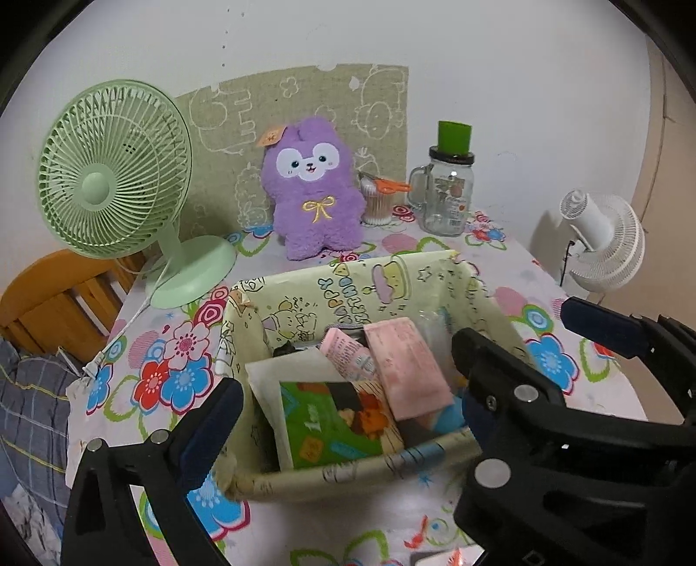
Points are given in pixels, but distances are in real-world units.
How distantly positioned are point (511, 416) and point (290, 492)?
0.329ft

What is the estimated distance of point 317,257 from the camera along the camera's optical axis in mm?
393

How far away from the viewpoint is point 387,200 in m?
0.426

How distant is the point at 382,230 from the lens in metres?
0.437

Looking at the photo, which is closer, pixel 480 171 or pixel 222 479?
pixel 222 479

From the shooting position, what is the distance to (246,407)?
156mm

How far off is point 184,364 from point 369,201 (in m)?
0.365

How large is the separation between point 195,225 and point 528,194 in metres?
0.790

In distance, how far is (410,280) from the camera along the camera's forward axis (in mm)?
229

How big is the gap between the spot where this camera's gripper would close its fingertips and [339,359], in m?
0.088

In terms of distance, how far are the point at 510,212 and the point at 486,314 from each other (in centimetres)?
56.6

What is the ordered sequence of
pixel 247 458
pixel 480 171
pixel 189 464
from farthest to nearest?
1. pixel 480 171
2. pixel 247 458
3. pixel 189 464

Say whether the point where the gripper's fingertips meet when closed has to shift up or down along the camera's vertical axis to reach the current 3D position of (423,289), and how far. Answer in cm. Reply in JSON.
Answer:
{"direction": "up", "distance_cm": 4.9}

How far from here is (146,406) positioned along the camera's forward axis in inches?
8.73

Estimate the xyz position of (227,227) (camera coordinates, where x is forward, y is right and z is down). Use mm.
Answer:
(465, -239, -150)

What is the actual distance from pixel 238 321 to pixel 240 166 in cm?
34.3

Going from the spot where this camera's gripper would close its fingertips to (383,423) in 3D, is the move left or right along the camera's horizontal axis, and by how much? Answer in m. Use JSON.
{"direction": "right", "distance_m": 0.020}

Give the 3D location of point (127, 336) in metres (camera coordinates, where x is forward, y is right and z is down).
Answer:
(0.293, -0.333, 0.048)

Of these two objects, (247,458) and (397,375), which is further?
(397,375)

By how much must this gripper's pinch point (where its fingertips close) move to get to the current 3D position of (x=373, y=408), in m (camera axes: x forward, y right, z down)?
(0.027, 0.014, 0.030)

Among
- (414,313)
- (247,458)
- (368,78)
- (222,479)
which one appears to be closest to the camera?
(222,479)

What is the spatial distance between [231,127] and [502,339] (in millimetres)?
473

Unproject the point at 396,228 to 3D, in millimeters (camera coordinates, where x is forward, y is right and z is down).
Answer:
(439, 78, -129)

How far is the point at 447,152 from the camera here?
0.332m

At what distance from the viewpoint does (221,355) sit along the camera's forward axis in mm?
154

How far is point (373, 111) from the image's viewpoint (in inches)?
14.76
